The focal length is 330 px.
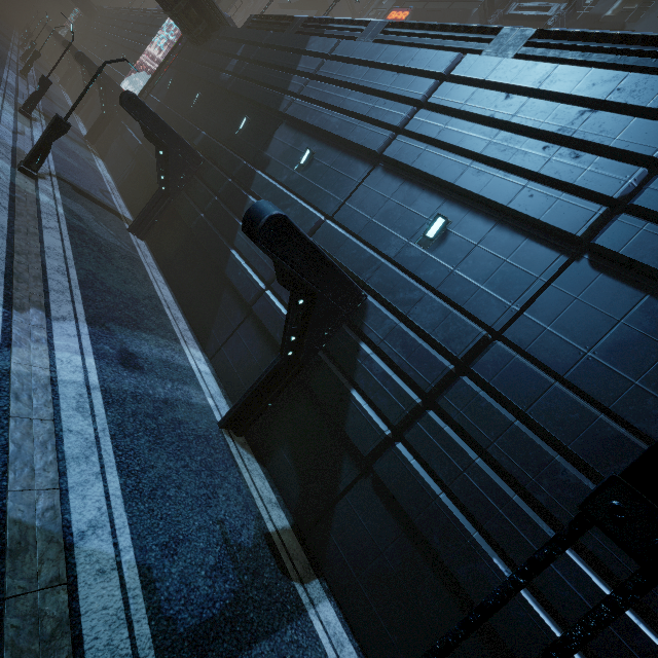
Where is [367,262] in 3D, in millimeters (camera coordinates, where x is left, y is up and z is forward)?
(-1003, 1726, 8562)

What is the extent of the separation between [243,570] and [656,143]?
34.9ft

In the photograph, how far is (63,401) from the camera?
5.74 meters

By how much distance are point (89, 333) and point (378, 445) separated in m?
7.04

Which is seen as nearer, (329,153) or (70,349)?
(70,349)

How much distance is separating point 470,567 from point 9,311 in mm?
9691

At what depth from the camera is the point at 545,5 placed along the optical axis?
21750mm

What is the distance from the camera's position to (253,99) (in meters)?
14.9

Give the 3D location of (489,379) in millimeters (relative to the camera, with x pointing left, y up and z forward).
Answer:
(-3024, -957, 6184)

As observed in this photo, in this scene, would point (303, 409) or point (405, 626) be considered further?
point (303, 409)

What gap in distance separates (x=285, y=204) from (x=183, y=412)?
7.34m

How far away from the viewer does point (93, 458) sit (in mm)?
5270

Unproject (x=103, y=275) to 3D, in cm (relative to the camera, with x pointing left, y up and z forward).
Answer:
(712, 170, 1038)

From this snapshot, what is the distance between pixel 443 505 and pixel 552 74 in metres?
9.75

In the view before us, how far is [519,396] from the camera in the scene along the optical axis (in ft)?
19.2

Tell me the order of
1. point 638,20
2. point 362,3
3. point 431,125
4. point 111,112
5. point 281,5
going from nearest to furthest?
1. point 431,125
2. point 638,20
3. point 111,112
4. point 362,3
5. point 281,5

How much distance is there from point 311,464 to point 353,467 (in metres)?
1.10

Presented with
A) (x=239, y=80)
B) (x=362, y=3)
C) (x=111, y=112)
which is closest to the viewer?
(x=239, y=80)

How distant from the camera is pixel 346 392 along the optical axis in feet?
25.0

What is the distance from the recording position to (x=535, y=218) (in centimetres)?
676

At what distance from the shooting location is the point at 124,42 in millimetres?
33781

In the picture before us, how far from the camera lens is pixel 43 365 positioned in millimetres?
5984

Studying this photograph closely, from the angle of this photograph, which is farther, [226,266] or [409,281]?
[226,266]
